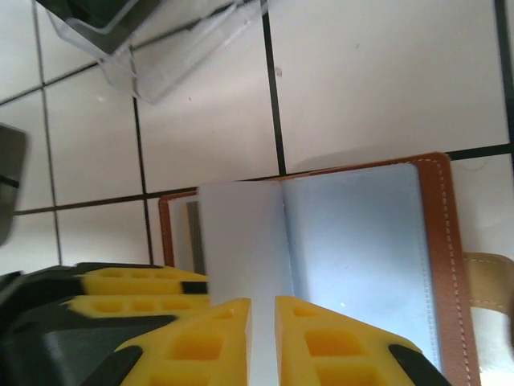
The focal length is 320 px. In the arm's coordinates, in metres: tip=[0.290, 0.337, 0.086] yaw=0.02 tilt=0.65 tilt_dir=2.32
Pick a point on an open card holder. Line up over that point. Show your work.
Open card holder: pixel (353, 241)
Going straight down, the gripper lands at: (323, 268)
Offset right in the picture ≈ 0.013 m
Offset up in the picture ≈ 0.013 m
Picture right, in the arm's axes = (cos(yaw), sin(yaw)) = (cos(0.02), sin(0.02)) = (1.000, 0.020)
Picture up, in the arm's axes = (-sin(yaw), cos(yaw)) = (-0.020, 1.000)
Move = offset right · picture right + offset up · picture up = 0.013 · (1.000, 0.020) + 0.013 · (-0.020, 1.000) = (0.013, 0.013) m
Goal = tip + move = (0.290, 0.337) + (0.013, 0.013) = (0.303, 0.350) m
Distance to move = √(0.013² + 0.013²) = 0.018 m
Already lined up (within 0.02 m)? 0.018 < 0.02, so yes
